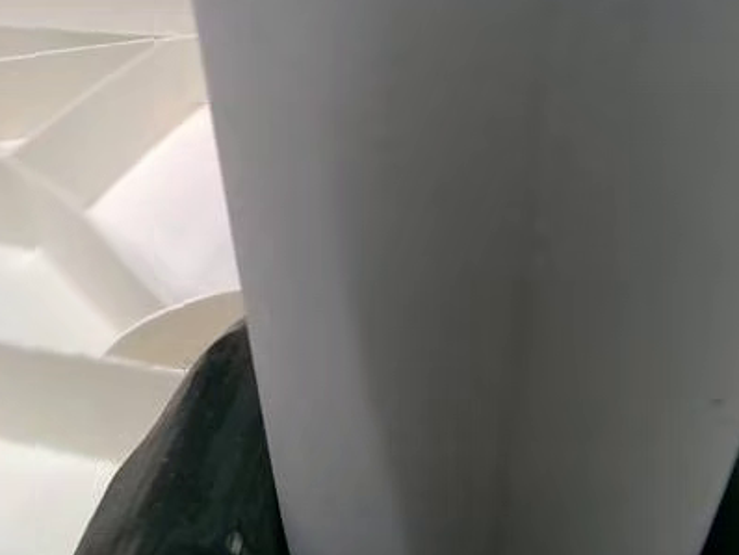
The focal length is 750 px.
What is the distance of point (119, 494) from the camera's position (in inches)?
2.49

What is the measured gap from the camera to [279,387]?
0.189 feet

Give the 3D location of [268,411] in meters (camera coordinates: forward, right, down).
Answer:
(0.061, -0.008, 0.011)

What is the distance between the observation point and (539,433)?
5.1 cm

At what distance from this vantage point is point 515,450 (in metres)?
0.05

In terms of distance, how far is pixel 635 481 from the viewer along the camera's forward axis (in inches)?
2.09

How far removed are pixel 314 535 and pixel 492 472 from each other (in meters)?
0.02

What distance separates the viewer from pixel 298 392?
5.6 cm

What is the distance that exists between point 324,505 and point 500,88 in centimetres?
3.4

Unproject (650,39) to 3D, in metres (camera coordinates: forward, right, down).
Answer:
(0.043, 0.017, -0.014)

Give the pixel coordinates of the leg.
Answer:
(541, 232)

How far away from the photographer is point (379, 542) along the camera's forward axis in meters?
0.06

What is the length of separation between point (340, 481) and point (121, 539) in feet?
0.06

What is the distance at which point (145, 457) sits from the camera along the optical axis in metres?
0.07

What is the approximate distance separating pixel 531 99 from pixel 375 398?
23 millimetres
